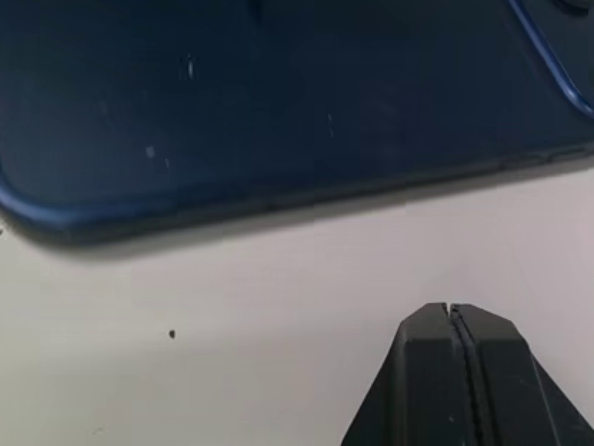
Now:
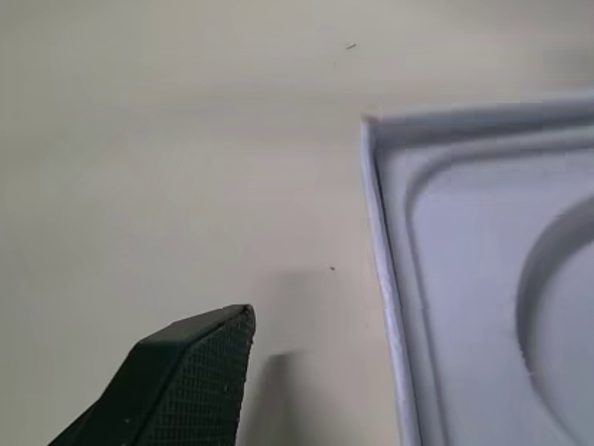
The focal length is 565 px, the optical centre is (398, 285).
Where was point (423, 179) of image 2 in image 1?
out of view
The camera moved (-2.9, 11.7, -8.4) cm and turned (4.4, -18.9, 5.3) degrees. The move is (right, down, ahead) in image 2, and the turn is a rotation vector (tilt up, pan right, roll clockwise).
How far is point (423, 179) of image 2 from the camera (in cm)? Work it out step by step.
Same point in image 1: out of view, so can't triangulate
Depth by eye ≈ 12.5 cm
